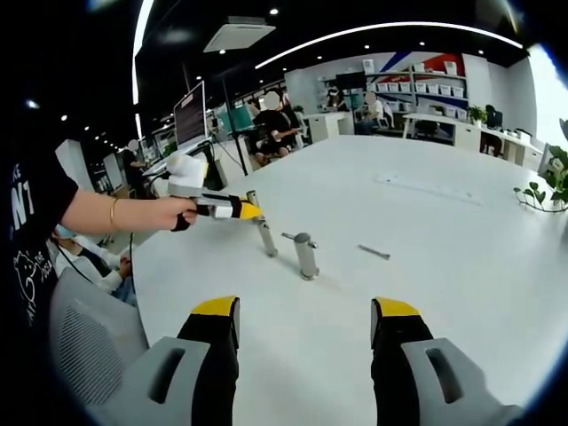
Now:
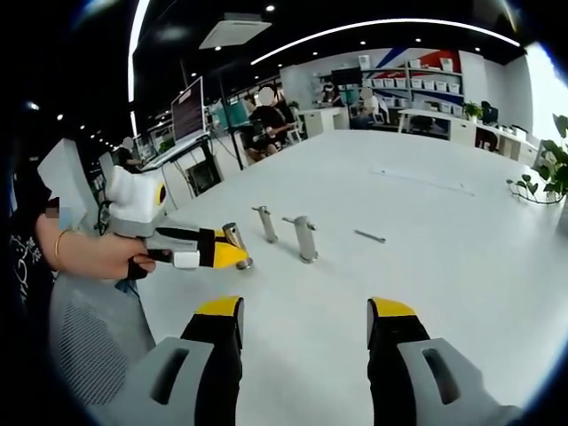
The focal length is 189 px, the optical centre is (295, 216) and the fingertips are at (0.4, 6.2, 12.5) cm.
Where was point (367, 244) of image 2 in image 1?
[371, 260]
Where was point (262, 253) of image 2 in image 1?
[261, 267]
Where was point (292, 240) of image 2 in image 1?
[292, 255]
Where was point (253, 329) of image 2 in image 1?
[250, 333]
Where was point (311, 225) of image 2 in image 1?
[312, 244]
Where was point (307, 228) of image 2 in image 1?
[308, 246]
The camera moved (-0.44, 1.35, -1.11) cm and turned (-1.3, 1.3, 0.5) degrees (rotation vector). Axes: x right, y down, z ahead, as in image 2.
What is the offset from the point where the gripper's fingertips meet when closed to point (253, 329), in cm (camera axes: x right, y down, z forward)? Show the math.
Same point in image 1: (250, 333)
Lens distortion: too large to triangulate
Depth ≈ 18.2 cm
Right of the camera ≈ -4.8 cm
Down from the camera ≈ 12.8 cm
From the fingertips = (right, down, depth) - fingertips = (-4.8, 12.8, 18.2) - (0.4, 6.2, 12.5) = (-5.2, 6.6, 5.7) cm
Between the fingers? no
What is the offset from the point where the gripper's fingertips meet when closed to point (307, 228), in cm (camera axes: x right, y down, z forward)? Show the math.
Same point in image 1: (308, 246)
Lens distortion: small
With the camera's turn undone = (308, 246) rotated by (1.3, -1.3, -0.5) degrees = (304, 241)
Parallax in y = 241 - 228 = 13 px
Pixels from centre = 241 - 216 = 25 px
Depth = (focal length × move down - pixels from centre × move ahead) / parallax = (189 × 1.35 - 25 × (-1.11)) / 13 = (255.15 - (-27.75)) / 13 = 282.9 / 13 = 21.8 cm
Right of the camera = (x - centre x) × depth / focal length = (307 - 295) × 21.8 / 189 = 1.4 cm
Down from the camera = (y - centre y) × depth / focal length = (228 - 216) × 21.8 / 189 = 1.4 cm
From the fingertips = (right, down, depth) - fingertips = (1.4, 1.4, 21.8) - (0.4, 6.2, 12.5) = (1.0, -4.8, 9.3) cm
Between the fingers? no
